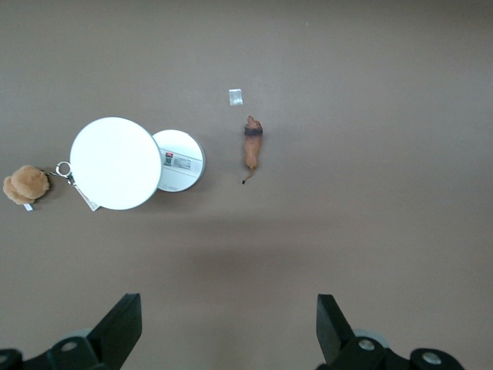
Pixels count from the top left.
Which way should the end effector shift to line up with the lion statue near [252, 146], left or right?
Right.
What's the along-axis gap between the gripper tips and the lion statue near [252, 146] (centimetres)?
Roughly 39.5 centimetres.
